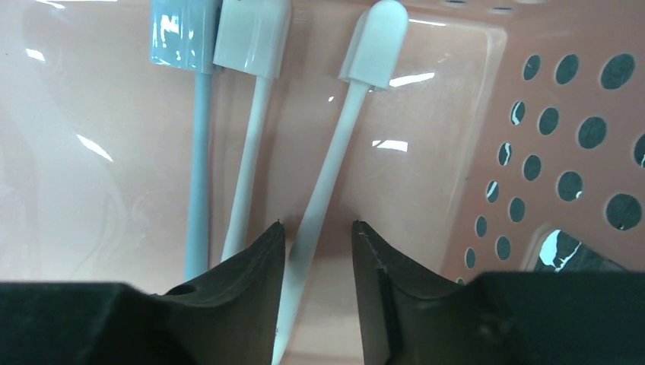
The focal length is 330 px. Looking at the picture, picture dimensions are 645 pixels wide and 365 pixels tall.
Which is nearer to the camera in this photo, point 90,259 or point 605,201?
point 605,201

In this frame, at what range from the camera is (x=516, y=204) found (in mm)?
109

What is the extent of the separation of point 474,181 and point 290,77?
0.277 feet

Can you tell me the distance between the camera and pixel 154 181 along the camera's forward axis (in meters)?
0.142

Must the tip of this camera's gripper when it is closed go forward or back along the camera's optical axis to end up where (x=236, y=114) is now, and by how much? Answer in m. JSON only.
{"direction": "back", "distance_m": 0.018}

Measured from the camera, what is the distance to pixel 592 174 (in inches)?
3.19

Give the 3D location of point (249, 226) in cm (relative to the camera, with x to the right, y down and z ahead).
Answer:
(-3.3, 1.9, 14.9)

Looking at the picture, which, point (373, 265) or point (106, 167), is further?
point (106, 167)

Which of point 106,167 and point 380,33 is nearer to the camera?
point 380,33

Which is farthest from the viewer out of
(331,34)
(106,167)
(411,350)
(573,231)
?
(106,167)

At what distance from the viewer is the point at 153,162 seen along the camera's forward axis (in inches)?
5.47

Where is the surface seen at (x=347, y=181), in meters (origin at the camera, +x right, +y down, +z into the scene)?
(0.011, -0.002, 0.142)

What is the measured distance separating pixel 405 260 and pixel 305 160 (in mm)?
62

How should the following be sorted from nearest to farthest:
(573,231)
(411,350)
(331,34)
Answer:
(411,350) → (573,231) → (331,34)

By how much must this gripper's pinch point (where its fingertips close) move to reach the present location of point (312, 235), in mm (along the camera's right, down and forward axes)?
(3, 5, -1)

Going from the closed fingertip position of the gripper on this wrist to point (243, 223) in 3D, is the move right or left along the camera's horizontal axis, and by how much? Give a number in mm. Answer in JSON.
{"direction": "left", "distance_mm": 27}

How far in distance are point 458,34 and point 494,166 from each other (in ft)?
0.165

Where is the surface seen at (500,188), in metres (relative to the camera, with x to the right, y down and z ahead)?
(0.063, 0.001, 0.117)

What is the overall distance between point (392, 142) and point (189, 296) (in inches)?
4.32

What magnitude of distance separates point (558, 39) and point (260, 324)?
114 millimetres

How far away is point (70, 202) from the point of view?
14.6cm

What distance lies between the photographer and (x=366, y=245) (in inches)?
4.27

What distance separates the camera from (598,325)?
0.031 metres

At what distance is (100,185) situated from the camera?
0.143m

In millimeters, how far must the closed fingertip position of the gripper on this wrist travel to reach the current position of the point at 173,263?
67

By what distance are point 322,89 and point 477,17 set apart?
0.062m

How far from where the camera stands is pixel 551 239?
0.093 meters
